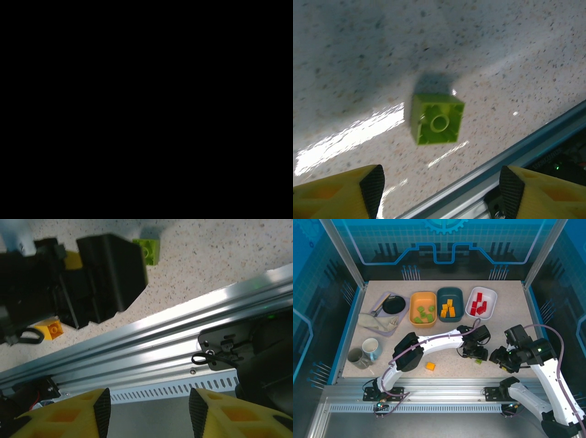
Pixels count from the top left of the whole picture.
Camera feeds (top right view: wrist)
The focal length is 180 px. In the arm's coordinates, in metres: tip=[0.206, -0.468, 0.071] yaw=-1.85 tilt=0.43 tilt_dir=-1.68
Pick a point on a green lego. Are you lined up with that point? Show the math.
Green lego: pixel (437, 118)
Going straight down, the gripper lands at: (421, 141)
Offset right in the picture ≈ 0.014 m
Offset up in the picture ≈ 0.013 m
Picture right, in the arm's axes = (cos(yaw), sin(yaw)) = (cos(-1.85), sin(-1.85)) = (-0.276, -0.961)
Picture up, in the arm's axes = (-sin(yaw), cos(yaw)) = (0.961, -0.276)
Move = offset right × picture right + offset up × picture up = 0.014 × (-0.276, -0.961) + 0.013 × (0.961, -0.276) = (0.009, -0.017) m
Target = tip + move = (0.206, -0.468) + (0.009, -0.017) = (0.215, -0.485) m
Length of the move = √(0.009² + (-0.017)²) = 0.019 m
Lined up (within 0.02 m)? 0.019 < 0.02, so yes
